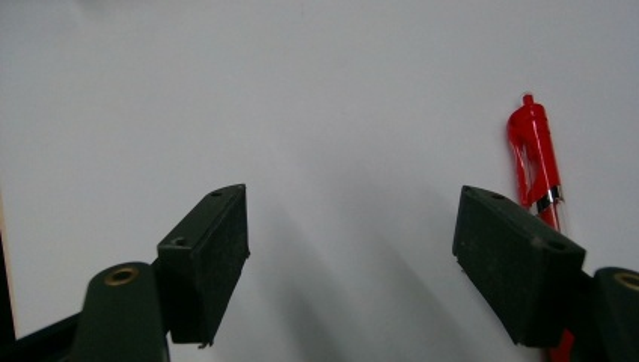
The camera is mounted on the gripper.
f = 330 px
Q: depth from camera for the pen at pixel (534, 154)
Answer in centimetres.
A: 13.4 cm
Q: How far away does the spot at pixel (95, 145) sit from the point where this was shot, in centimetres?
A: 17.4 cm
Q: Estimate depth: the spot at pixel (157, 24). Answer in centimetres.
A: 23.2 cm
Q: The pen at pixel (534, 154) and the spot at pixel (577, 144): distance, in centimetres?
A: 2.8 cm
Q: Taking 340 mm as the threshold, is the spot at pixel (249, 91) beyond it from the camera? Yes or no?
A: No
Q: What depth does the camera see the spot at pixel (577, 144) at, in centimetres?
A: 14.3 cm
